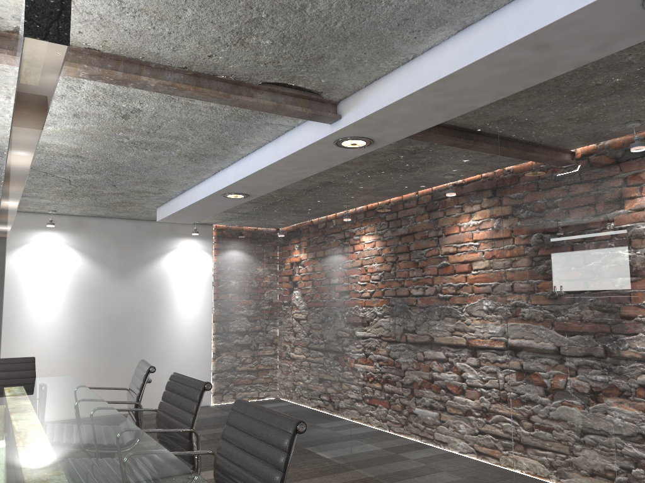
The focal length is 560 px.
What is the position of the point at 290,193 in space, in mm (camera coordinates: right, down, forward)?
(-281, -426, 4935)

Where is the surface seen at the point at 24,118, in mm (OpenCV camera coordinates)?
(-723, -299, 1357)

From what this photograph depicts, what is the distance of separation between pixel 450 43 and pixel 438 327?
1.79 metres

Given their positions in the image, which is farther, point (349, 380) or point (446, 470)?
point (349, 380)

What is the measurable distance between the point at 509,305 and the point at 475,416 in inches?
25.8

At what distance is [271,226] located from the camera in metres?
5.39

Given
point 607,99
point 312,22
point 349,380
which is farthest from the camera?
point 349,380

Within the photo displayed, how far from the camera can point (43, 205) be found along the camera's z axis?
544 centimetres

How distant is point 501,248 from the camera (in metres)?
2.96

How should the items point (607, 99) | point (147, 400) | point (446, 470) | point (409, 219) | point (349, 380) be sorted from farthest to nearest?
point (147, 400), point (349, 380), point (409, 219), point (446, 470), point (607, 99)

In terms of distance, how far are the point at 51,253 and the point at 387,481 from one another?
4193 millimetres

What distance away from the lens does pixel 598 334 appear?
8.08 feet

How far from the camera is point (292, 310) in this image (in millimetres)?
4932

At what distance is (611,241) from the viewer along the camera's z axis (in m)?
2.44

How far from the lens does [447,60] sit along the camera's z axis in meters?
2.08

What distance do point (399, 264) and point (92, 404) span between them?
2002 mm

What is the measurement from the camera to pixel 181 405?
2543mm

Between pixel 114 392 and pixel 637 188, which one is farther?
pixel 114 392

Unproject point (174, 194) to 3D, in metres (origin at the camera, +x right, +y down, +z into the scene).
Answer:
(-1.31, -0.42, 4.95)

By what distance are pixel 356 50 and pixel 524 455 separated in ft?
6.85

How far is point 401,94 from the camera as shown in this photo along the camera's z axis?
230 centimetres

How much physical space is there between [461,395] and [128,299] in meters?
4.25

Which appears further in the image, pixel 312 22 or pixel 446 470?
pixel 446 470
